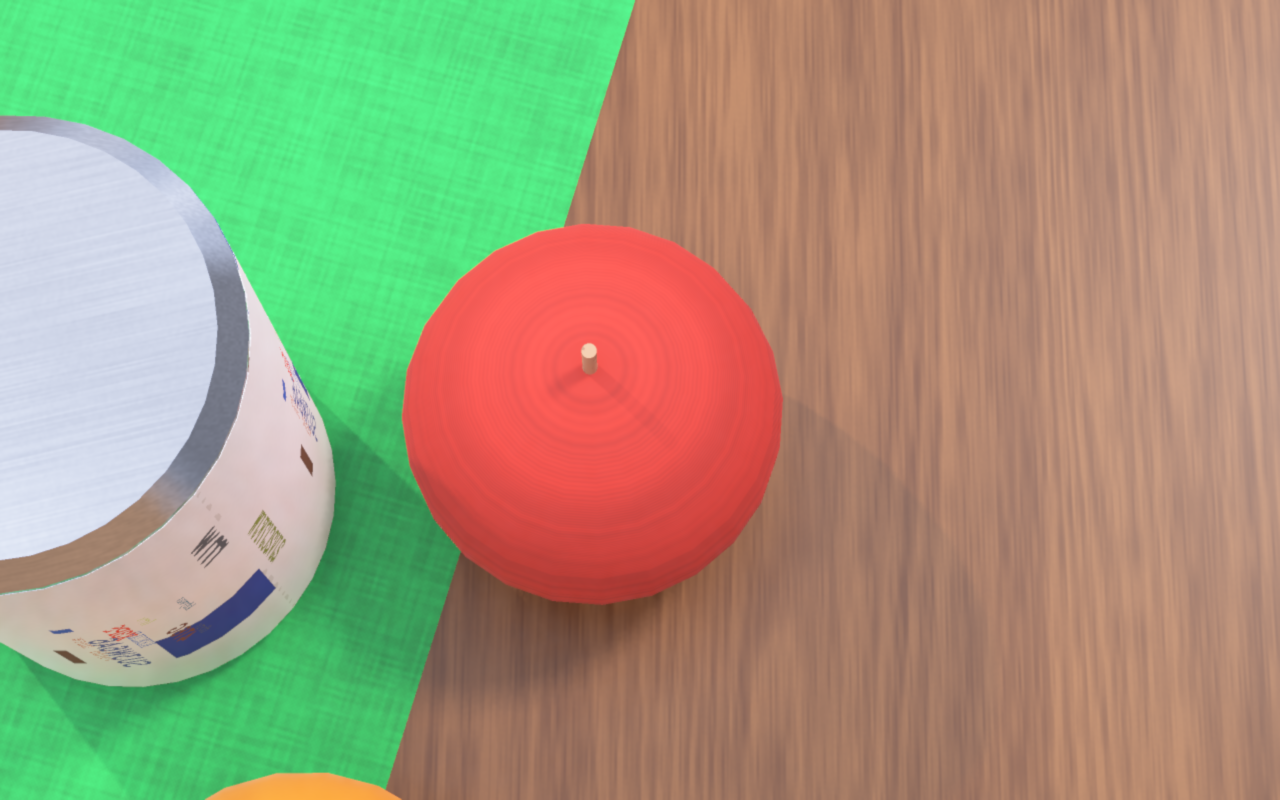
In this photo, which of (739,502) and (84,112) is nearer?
(739,502)

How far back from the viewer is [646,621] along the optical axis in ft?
1.42

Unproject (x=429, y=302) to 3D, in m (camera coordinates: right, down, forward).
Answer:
(-0.042, -0.019, 0.448)

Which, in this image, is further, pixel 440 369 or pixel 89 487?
pixel 440 369

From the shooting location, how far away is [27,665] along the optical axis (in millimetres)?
430

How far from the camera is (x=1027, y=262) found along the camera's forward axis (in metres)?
0.45

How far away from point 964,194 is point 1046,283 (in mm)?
24

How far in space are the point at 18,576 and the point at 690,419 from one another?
115 millimetres

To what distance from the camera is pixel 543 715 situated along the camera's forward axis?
0.43 m

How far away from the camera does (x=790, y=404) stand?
0.44 metres

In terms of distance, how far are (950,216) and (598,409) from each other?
0.359 ft

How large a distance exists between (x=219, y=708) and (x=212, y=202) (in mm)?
102

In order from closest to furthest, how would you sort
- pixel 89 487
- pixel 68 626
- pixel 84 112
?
1. pixel 89 487
2. pixel 68 626
3. pixel 84 112

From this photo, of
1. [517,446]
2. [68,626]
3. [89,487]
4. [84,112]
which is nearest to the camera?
[89,487]

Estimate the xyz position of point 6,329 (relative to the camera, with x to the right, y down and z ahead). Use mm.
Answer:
(-93, -10, 332)

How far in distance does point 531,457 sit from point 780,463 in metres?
0.08

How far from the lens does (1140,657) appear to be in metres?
0.43

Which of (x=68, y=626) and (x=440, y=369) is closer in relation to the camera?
(x=68, y=626)

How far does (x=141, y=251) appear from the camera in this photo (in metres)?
0.34

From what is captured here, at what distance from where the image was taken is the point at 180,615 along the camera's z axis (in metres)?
0.38

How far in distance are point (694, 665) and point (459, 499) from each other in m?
0.07

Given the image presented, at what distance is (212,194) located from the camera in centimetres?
45.4

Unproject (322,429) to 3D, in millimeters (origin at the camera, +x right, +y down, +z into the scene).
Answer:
(-60, 6, 426)
